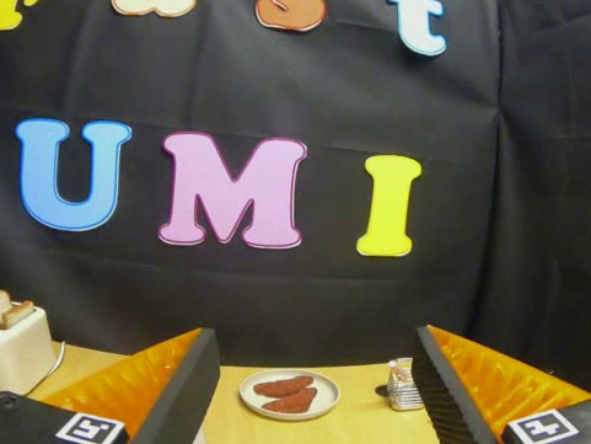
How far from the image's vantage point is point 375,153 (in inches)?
38.86

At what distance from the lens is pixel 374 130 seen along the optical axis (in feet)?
3.225

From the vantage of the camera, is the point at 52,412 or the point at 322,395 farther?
the point at 322,395

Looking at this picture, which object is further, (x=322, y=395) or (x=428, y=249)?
(x=428, y=249)

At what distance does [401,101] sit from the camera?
3.258 feet

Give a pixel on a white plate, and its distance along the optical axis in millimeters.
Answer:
[289,395], 751 millimeters

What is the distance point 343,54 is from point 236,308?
0.787 metres

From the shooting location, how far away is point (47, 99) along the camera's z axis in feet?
2.742

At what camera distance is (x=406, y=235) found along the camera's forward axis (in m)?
1.017

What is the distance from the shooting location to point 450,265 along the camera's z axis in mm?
1047

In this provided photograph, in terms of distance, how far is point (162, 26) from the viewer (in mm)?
873

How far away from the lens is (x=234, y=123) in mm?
923

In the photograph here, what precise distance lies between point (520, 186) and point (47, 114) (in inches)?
49.73

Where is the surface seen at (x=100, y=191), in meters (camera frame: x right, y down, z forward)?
(-0.467, -0.069, 0.881)

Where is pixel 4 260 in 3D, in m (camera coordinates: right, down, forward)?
(-0.762, 0.147, 0.853)

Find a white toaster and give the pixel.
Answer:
(6,348)

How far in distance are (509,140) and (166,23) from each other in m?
1.018

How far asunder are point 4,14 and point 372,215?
1243 millimetres

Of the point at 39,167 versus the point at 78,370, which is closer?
the point at 78,370
